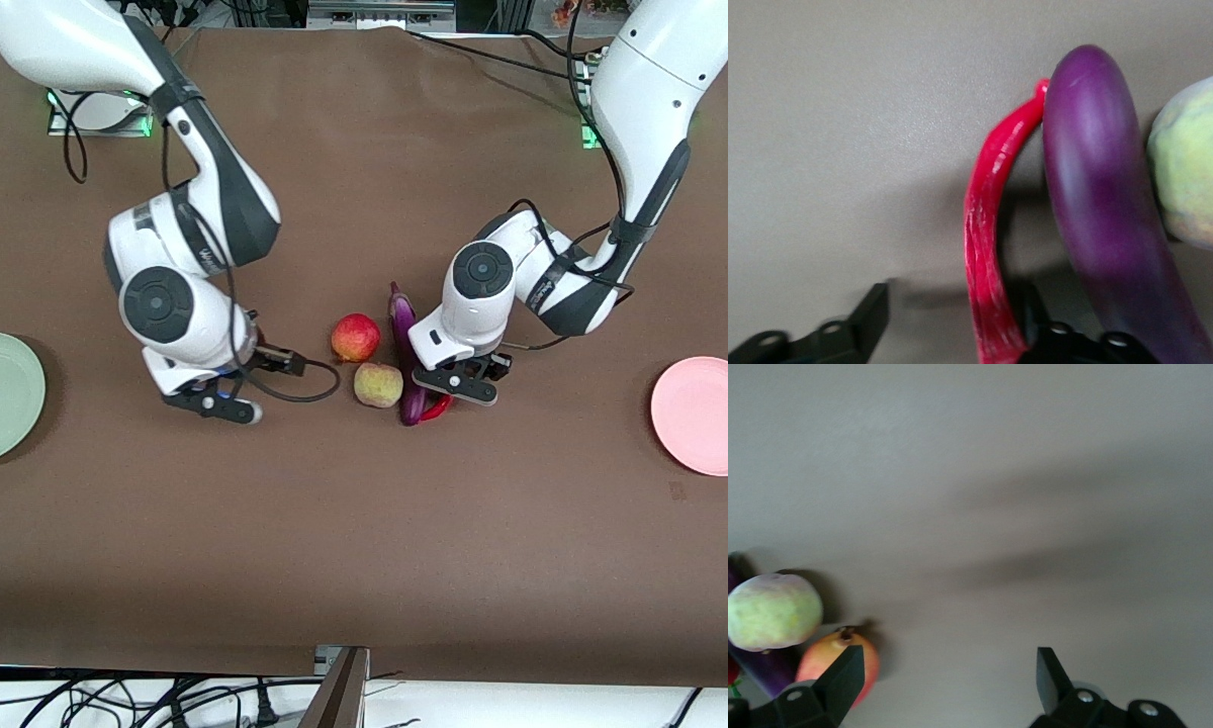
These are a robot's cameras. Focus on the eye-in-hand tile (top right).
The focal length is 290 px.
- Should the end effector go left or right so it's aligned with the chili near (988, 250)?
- Right
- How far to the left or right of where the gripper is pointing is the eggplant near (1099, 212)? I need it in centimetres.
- 5.5 centimetres to the right
